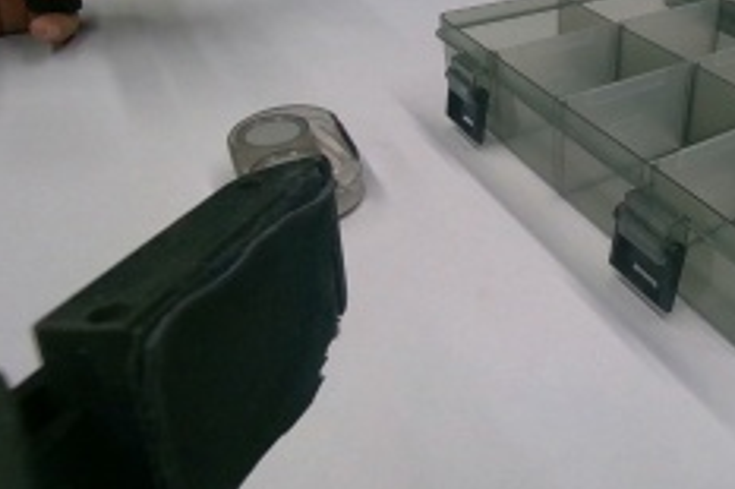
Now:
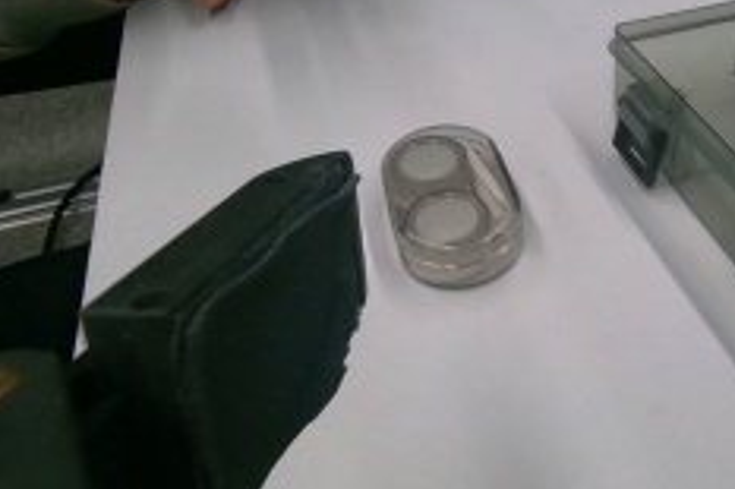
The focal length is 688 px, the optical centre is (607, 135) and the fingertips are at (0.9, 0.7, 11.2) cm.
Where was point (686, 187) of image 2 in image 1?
[514, 142]
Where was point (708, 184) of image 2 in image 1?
[534, 139]
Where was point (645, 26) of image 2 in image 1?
[468, 15]
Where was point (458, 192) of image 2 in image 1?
[301, 150]
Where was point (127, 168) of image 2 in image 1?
out of view
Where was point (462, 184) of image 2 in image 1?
[304, 145]
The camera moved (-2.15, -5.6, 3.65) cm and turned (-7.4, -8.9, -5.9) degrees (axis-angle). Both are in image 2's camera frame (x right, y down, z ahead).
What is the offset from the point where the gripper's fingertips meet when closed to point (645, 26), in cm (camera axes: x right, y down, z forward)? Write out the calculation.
Same point in image 1: (468, 15)
Lens distortion: small
Without the rotation = (468, 15) rotated by (7.4, 8.9, 5.9) degrees = (592, -85)
Disparity in y = -85 - 26 = -111 px
Pixels from centre = -85 - 135 = -220 px
Depth = (focal length · move down - pixels from centre · move ahead) / disparity = (688 · (-5.6) - (-220) · 3.65) / (-111) = (-3852.8 - (-803)) / (-111) = -3049.8 / (-111) = 27.5 cm
Right of the camera = (x - centre x) · depth / focal length = (645 - 607) · 27.5 / 688 = 1.5 cm
Down from the camera = (y - centre y) · depth / focal length = (26 - 135) · 27.5 / 688 = -4.4 cm
From the fingertips = (right, down, depth) - fingertips = (1.5, -4.4, 27.5) - (0.9, 0.7, 11.2) = (0.6, -5.1, 16.3) cm
Between the fingers? no
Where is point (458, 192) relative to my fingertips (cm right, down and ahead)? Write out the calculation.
Same point in image 1: (301, 150)
Lens distortion: small
Without the rotation = (301, 150) rotated by (7.4, 8.9, 5.9) degrees = (424, 38)
Disparity in y = 38 - 192 = -154 px
Pixels from centre = 38 - 135 = -97 px
Depth = (focal length · move down - pixels from centre · move ahead) / disparity = (688 · (-5.6) - (-97) · 3.65) / (-154) = (-3852.8 - (-354.05)) / (-154) = -3498.75 / (-154) = 22.7 cm
Right of the camera = (x - centre x) · depth / focal length = (458 - 607) · 22.7 / 688 = -4.9 cm
Down from the camera = (y - centre y) · depth / focal length = (192 - 135) · 22.7 / 688 = 1.9 cm
From the fingertips = (right, down, depth) - fingertips = (-4.9, 1.9, 22.7) - (0.9, 0.7, 11.2) = (-5.8, 1.2, 11.5) cm
Between the fingers? no
